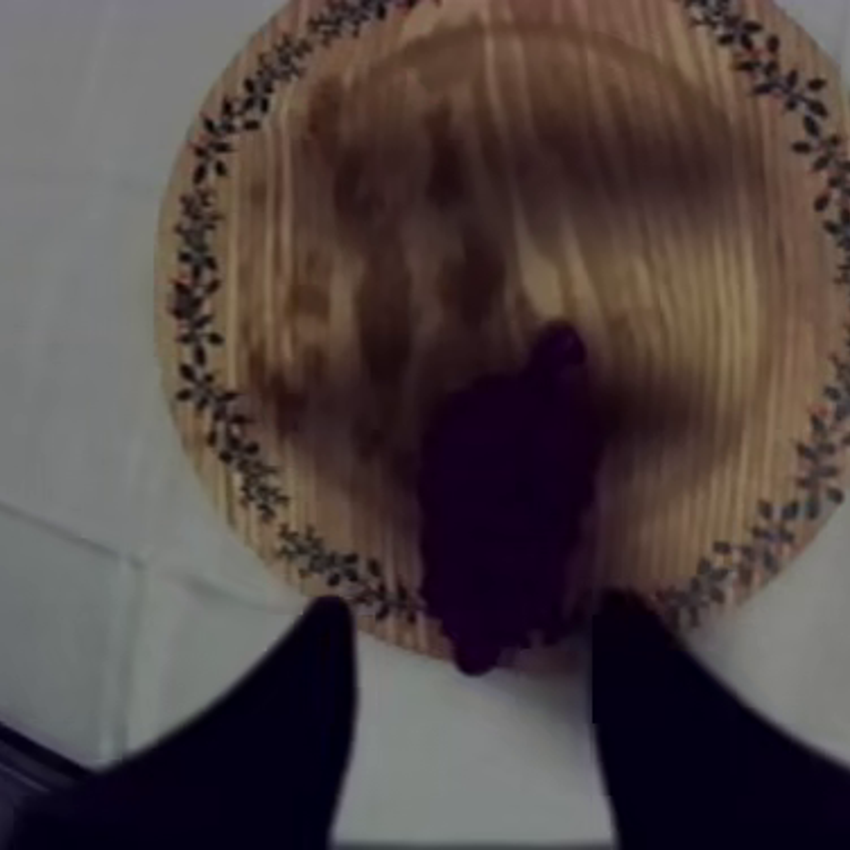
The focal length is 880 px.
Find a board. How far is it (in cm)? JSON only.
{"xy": [629, 179], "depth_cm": 32.7}
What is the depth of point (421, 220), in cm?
34.3
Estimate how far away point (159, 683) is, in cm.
38.9
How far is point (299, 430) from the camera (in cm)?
35.8
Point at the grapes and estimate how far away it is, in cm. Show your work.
Location: (505, 487)
Opposite edges: (491, 667), (520, 365)
Span in the image = √((520 − 491)² + (667 − 365)²) = 303 px
True span ≈ 11.3 cm
Distance = focal length × true span / span in the image = 880 × 11.3 / 303 = 32.8 cm
